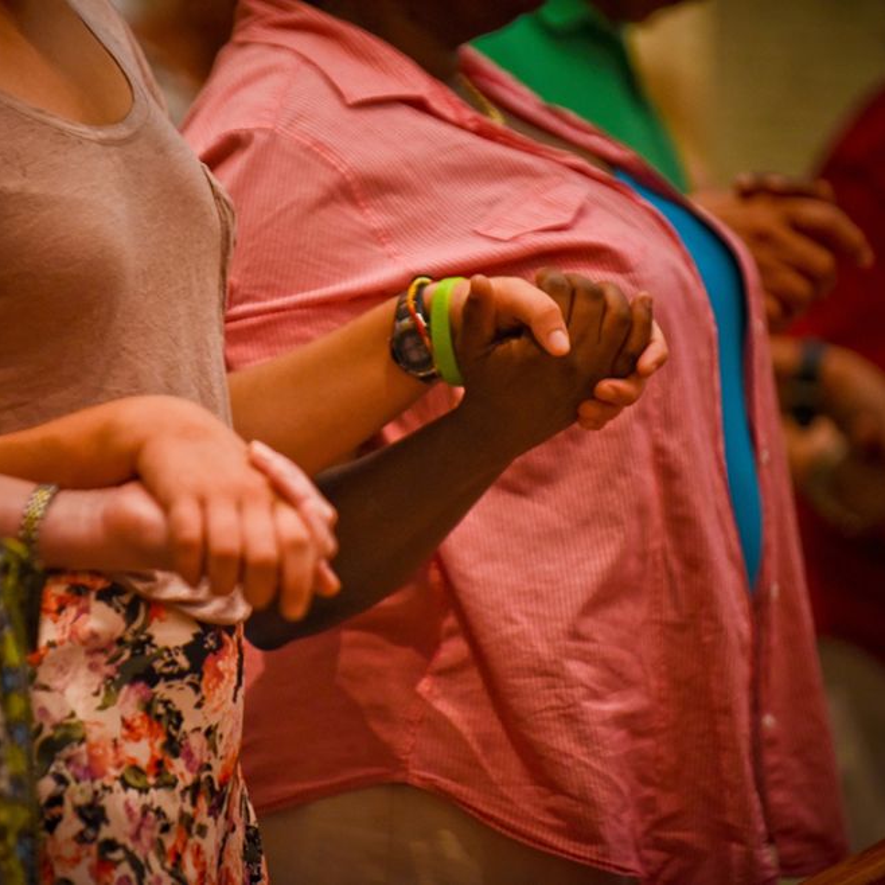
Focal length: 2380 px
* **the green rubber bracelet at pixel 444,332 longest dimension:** 7 centimetres
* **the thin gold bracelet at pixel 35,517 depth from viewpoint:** 138 centimetres
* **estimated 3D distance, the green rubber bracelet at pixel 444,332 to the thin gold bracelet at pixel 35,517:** 34 centimetres
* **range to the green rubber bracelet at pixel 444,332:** 158 centimetres
